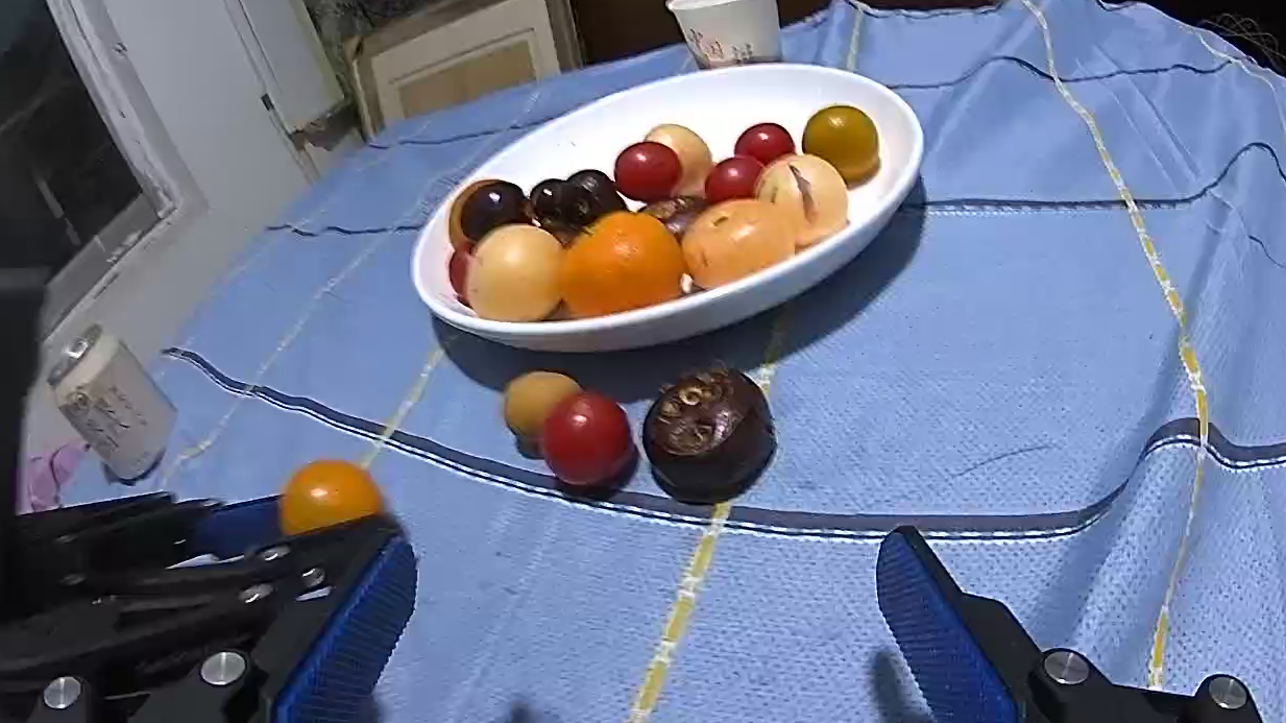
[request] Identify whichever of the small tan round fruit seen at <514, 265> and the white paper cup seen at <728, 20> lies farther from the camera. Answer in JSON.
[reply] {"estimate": "white paper cup"}
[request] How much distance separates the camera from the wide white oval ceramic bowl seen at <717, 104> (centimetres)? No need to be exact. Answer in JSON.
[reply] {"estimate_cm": 38}
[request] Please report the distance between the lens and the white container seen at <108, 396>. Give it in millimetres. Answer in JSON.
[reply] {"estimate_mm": 285}
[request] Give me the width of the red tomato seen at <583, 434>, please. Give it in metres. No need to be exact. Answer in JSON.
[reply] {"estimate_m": 0.03}
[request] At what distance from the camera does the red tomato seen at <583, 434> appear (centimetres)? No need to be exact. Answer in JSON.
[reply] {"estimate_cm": 19}
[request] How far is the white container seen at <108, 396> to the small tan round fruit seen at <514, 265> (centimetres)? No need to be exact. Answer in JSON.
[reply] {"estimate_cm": 29}
